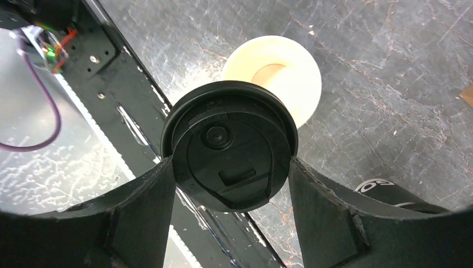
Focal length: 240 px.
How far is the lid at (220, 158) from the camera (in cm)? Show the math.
Actual span ≈ 7.9 cm
Edges: (196, 201), (261, 87)
Span in the image = √((261 − 196)² + (201 − 87)²) = 131 px
Depth = focal length × actual span ÷ span in the image = 240 × 7.9 ÷ 131 = 14.5 cm
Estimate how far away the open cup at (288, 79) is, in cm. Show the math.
Actual span ≈ 8.4 cm
Edges: (238, 47), (319, 99)
Span in the image = √((319 − 238)² + (99 − 47)²) = 96 px
Depth = focal length × actual span ÷ span in the image = 240 × 8.4 ÷ 96 = 21.0 cm
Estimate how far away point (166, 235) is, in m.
0.119
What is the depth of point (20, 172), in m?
0.426
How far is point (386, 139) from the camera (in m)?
0.303
